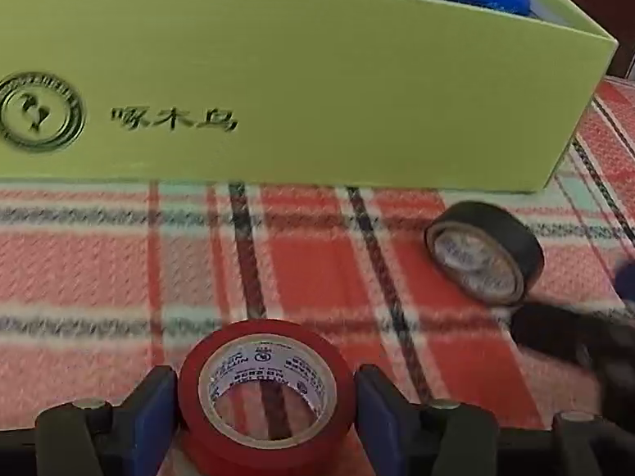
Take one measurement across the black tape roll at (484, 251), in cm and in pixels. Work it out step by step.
Actual span ~ 3.4 cm
Edges: (455, 283), (519, 219)
Apparent span = sqrt((519 - 455)**2 + (283 - 219)**2) = 91 px
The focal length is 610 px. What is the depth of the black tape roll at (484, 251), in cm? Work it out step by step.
Depth = focal length * actual span / apparent span = 610 * 3.4 / 91 = 22.8 cm
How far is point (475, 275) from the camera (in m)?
0.217
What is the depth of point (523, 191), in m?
0.275
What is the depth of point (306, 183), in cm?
24.9
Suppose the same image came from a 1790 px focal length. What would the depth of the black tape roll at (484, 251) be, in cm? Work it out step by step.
Depth = focal length * actual span / apparent span = 1790 * 3.4 / 91 = 66.9 cm
